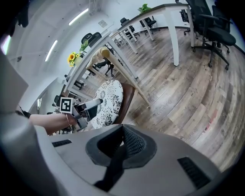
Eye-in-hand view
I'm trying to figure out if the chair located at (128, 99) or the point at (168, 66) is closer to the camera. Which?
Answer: The chair located at (128, 99).
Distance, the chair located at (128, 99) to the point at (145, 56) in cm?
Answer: 126.2 cm.
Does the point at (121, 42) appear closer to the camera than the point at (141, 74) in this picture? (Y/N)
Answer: N.
